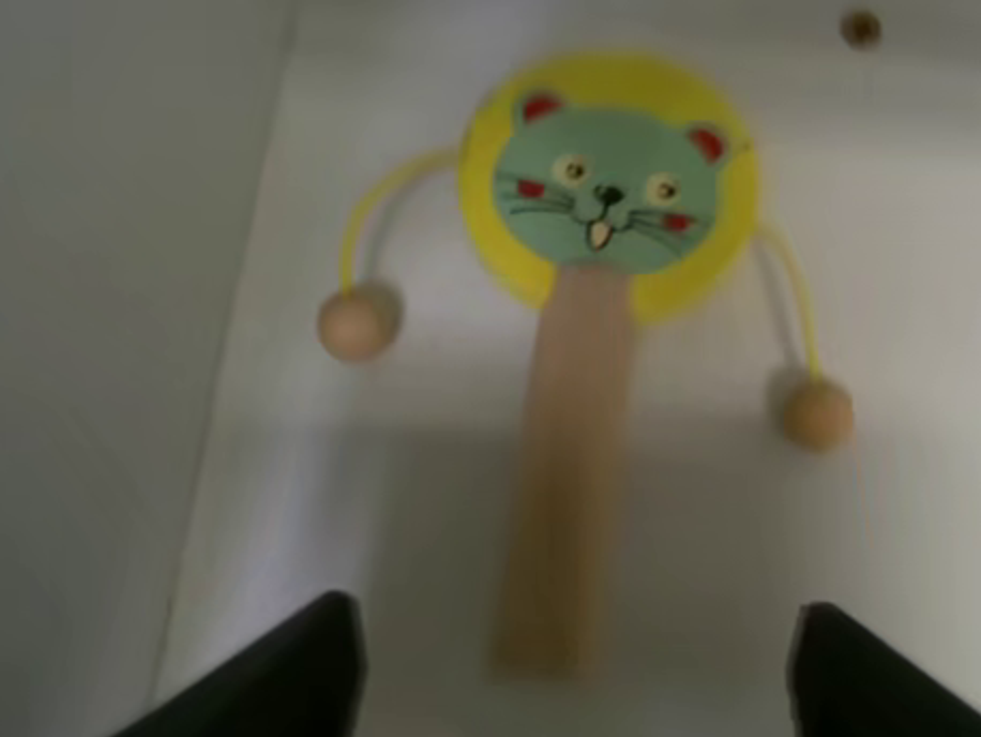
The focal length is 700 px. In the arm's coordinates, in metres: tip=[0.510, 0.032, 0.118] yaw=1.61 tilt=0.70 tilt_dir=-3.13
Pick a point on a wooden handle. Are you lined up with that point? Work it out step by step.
Wooden handle: pixel (562, 493)
Spot straight below the gripper: (575, 601)
Offset right in the picture ≈ -0.002 m
Offset up in the picture ≈ 0.016 m
Picture right, in the arm's axes = (cos(yaw), sin(yaw)) = (cos(1.61), sin(1.61)) = (-0.039, 0.999)
Picture up, in the arm's axes = (-sin(yaw), cos(yaw)) = (-0.999, -0.039)
Move = offset right × picture right + offset up × picture up = -0.002 × (-0.039, 0.999) + 0.016 × (-0.999, -0.039) = (-0.016, -0.003) m
New position = tip + move = (0.510, 0.032) + (-0.016, -0.003) = (0.494, 0.029) m
Distance to move = √((-0.016)² + (-0.003)²) = 0.016 m
Lined up (within 0.02 m)? 0.016 < 0.02, so yes
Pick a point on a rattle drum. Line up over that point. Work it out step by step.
Rattle drum: pixel (590, 279)
Spot straight below the gripper: (575, 601)
Offset right in the picture ≈ 0.001 m
Offset up in the picture ≈ 0.052 m
Picture right, in the arm's axes = (cos(yaw), sin(yaw)) = (cos(1.61), sin(1.61)) = (-0.039, 0.999)
Picture up, in the arm's axes = (-sin(yaw), cos(yaw)) = (-0.999, -0.039)
Move = offset right × picture right + offset up × picture up = 0.001 × (-0.039, 0.999) + 0.052 × (-0.999, -0.039) = (-0.052, -0.001) m
New position = tip + move = (0.510, 0.032) + (-0.052, -0.001) = (0.458, 0.031) m
Distance to move = √((-0.052)² + (-0.001)²) = 0.052 m
Lined up already (within 0.02 m)? 0.052 ≥ 0.02, so no
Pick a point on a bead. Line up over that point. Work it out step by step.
Bead: pixel (358, 324)
Spot straight below the gripper: (575, 601)
Offset right in the picture ≈ -0.037 m
Offset up in the picture ≈ 0.042 m
Picture right, in the arm's axes = (cos(yaw), sin(yaw)) = (cos(1.61), sin(1.61)) = (-0.039, 0.999)
Picture up, in the arm's axes = (-sin(yaw), cos(yaw)) = (-0.999, -0.039)
Move = offset right × picture right + offset up × picture up = -0.037 × (-0.039, 0.999) + 0.042 × (-0.999, -0.039) = (-0.041, -0.039) m
New position = tip + move = (0.510, 0.032) + (-0.041, -0.039) = (0.469, -0.007) m
Distance to move = √((-0.041)² + (-0.039)²) = 0.057 m
Lined up already (within 0.02 m)? 0.057 ≥ 0.02, so no
